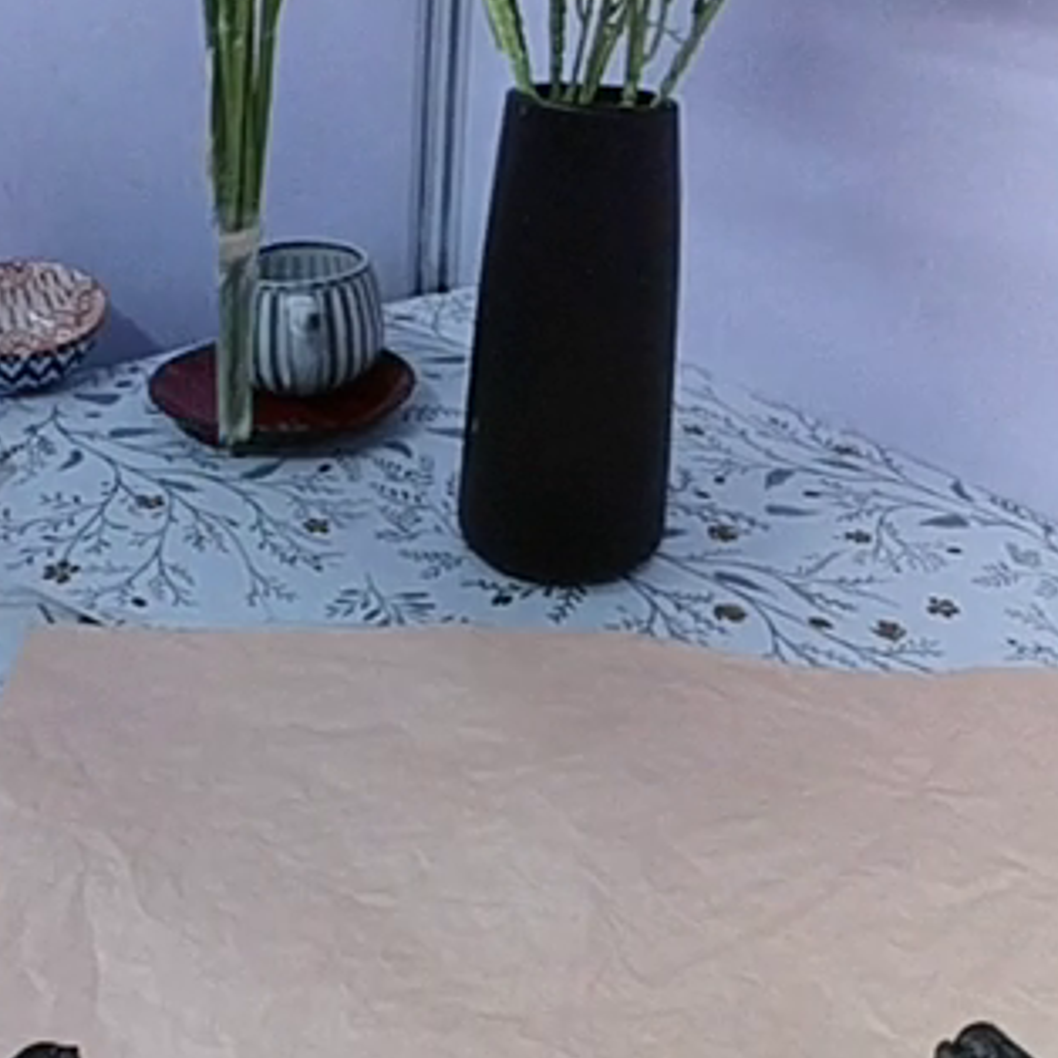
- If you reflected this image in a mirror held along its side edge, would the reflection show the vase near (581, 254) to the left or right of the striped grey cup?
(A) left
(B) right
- A
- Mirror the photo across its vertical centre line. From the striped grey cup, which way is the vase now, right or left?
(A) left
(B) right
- A
